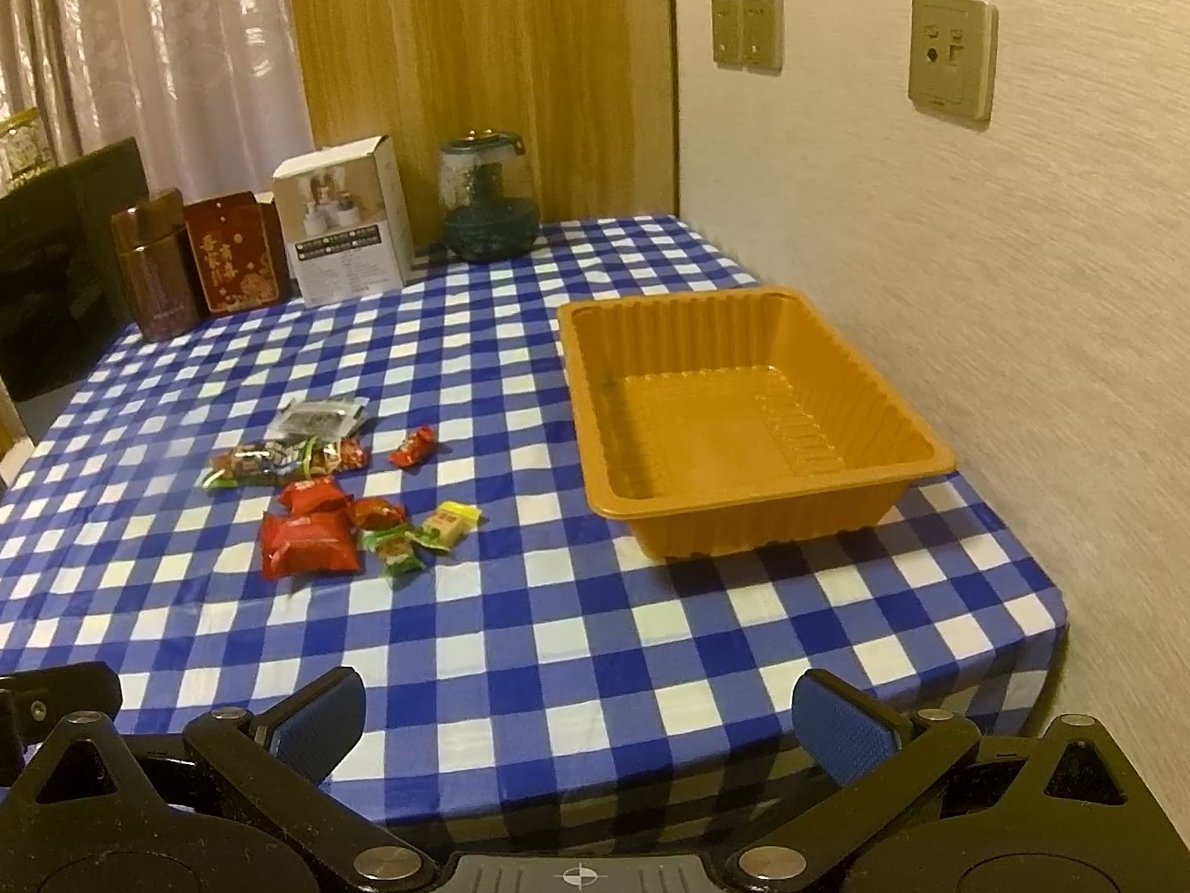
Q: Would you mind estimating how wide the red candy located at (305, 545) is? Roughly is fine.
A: roughly 4cm
